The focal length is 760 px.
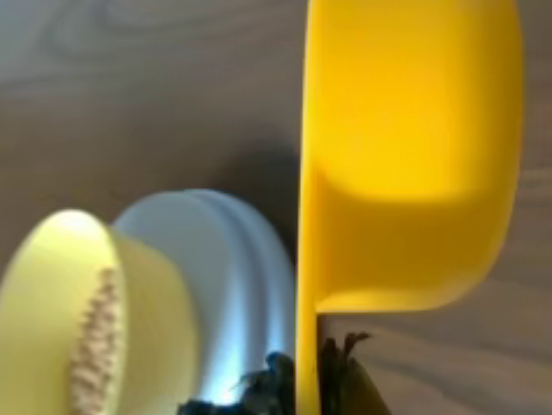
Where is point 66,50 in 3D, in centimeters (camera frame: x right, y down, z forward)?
(-16.4, -12.4, 58.9)

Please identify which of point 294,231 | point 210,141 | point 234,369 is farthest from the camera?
point 210,141

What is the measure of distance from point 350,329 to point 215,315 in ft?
0.180

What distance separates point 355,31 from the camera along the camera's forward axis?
97 millimetres

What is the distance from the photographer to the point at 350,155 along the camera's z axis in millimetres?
96

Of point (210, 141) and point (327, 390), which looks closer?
point (327, 390)

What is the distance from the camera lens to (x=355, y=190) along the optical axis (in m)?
0.096

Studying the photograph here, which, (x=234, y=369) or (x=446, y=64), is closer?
(x=446, y=64)

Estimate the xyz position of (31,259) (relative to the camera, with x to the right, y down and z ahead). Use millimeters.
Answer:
(-113, 24, 355)

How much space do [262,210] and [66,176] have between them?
0.726 ft

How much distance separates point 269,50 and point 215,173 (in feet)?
0.233

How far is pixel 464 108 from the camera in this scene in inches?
3.83

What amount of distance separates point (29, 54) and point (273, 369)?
2.022ft

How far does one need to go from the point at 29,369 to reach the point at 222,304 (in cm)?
11.6

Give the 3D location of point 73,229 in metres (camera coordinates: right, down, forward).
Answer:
(-0.089, 0.009, 0.337)

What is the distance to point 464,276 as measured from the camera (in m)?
0.104

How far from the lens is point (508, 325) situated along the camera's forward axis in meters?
0.257

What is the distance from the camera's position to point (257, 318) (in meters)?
0.306

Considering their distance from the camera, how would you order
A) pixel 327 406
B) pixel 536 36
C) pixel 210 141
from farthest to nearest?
1. pixel 210 141
2. pixel 536 36
3. pixel 327 406

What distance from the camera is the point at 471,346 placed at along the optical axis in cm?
26.6

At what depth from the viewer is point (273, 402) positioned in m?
0.081

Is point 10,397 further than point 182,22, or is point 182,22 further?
point 182,22

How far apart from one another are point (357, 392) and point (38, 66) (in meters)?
0.594
